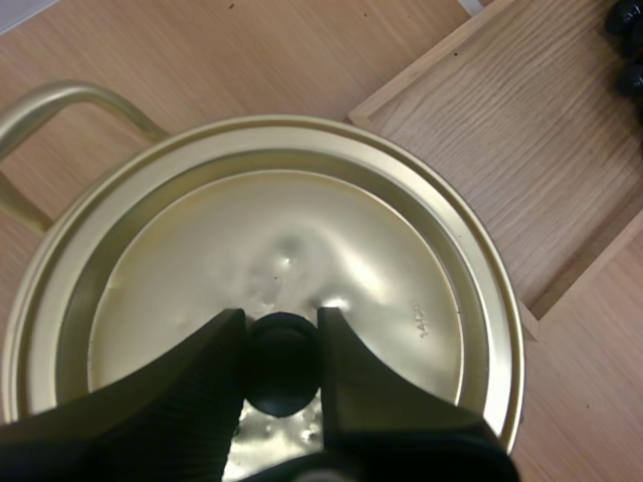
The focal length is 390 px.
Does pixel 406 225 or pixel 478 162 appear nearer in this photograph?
pixel 406 225

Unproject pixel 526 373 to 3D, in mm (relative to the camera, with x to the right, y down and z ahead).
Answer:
(119, 82, 232)

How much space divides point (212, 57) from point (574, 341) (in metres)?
0.276

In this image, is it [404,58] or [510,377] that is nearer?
[510,377]

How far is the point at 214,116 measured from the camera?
0.221 m

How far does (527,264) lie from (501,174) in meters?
0.057

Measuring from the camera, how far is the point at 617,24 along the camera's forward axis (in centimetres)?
24.5

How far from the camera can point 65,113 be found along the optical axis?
20.8cm

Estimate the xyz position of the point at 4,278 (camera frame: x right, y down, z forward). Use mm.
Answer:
(-160, 22, 193)

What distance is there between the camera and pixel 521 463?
22.3 cm

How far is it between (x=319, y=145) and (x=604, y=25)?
249mm

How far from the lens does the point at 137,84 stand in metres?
0.217

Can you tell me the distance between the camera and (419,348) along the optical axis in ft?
0.485

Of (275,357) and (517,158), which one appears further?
(517,158)

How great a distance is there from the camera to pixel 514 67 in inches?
9.78

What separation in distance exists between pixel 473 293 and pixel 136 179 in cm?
12.9

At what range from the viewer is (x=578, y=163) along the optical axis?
0.248m

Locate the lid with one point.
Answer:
(301, 242)
